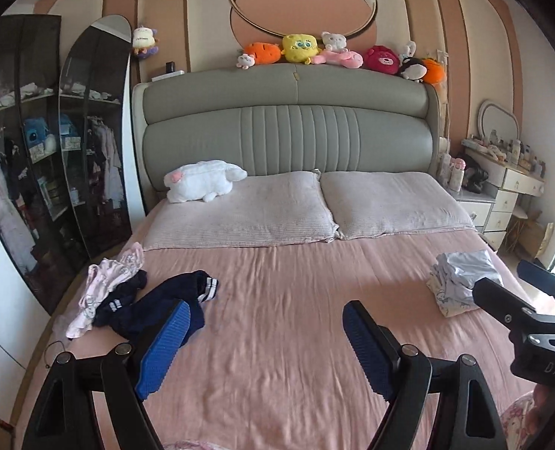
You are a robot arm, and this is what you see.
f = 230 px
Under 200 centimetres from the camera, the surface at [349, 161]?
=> Yes.
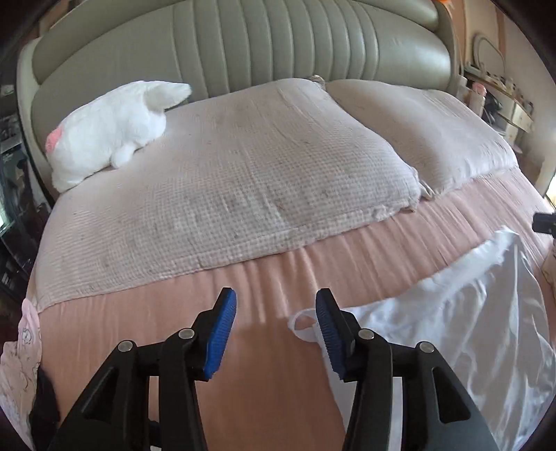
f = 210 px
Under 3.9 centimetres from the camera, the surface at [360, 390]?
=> No.
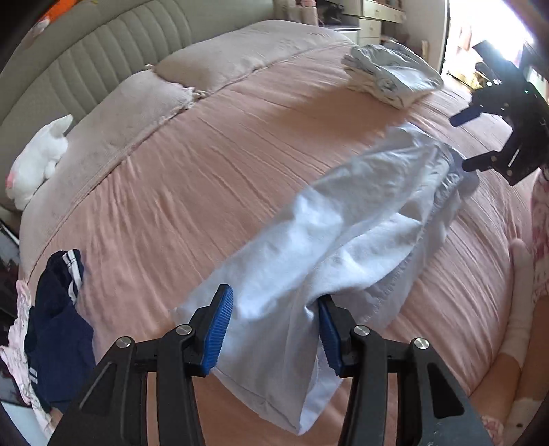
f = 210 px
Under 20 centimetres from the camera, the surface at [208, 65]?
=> No.
